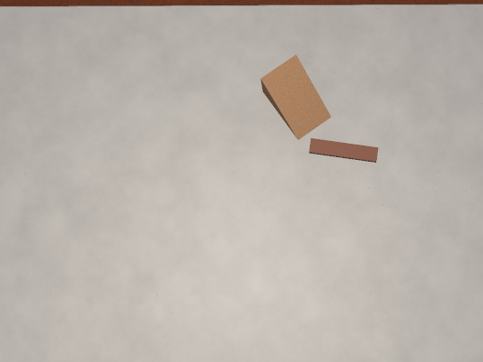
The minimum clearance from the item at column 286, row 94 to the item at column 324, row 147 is 1.2 centimeters.
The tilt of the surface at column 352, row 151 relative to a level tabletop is 0°.
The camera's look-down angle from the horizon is 79°.
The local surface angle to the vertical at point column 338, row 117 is 90°.
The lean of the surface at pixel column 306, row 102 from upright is 59°.
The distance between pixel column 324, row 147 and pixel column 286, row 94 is 11.2 centimeters.
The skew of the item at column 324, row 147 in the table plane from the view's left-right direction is 9°.
